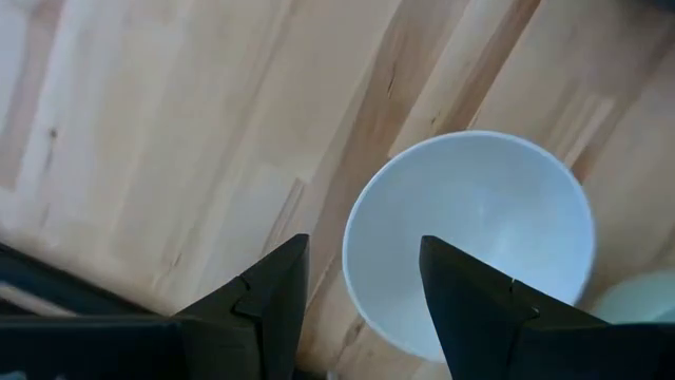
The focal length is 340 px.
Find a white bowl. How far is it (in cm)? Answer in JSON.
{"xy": [477, 189], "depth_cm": 25.1}
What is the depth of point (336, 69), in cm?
25.8
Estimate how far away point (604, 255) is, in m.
0.28
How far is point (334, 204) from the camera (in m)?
0.28
